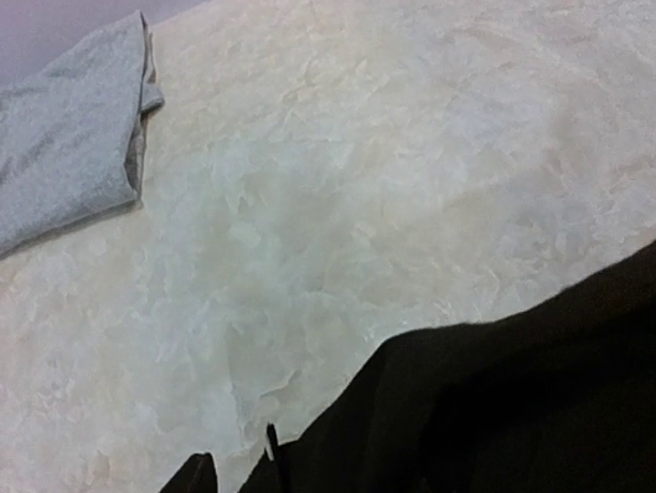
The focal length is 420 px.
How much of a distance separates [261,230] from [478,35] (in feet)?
0.851

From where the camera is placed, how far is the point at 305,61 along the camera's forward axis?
348mm

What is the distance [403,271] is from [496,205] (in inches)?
3.03

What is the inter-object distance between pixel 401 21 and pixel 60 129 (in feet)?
1.119

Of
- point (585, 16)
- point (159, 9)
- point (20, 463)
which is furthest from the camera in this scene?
point (159, 9)

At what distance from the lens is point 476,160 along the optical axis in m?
0.276

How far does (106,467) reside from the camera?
224 mm

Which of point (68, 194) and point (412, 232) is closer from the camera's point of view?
point (412, 232)

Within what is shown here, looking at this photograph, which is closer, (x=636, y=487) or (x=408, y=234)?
(x=636, y=487)

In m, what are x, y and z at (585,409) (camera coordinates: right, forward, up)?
(0.113, 0.151, -0.069)

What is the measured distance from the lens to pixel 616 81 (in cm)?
28.9

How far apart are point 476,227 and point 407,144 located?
0.079 m

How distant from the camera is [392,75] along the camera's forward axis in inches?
12.77

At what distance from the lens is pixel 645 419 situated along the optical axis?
0.140 metres

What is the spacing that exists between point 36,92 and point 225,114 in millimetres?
268

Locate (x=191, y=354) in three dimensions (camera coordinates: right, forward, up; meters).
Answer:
(-0.086, 0.250, -0.068)

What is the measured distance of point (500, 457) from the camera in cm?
15.5

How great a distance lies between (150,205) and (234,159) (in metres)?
0.075

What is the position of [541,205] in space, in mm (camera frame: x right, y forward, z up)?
(141, 254, 27)

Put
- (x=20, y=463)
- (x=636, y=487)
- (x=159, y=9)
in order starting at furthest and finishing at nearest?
(x=159, y=9) > (x=20, y=463) > (x=636, y=487)

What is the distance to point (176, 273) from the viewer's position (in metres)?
0.277

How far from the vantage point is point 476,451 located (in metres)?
0.158

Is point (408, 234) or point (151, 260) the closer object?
point (408, 234)
